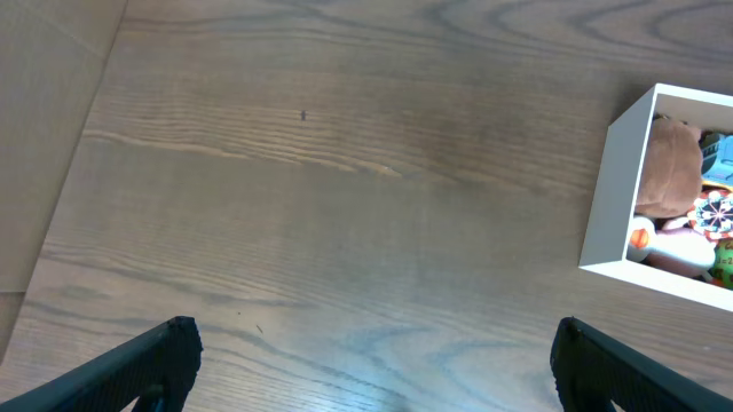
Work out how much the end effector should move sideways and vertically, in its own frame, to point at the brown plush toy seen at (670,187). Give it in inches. right by 11.9 inches, down by 2.9 inches
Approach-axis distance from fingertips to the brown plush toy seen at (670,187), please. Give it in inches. 10.6 inches
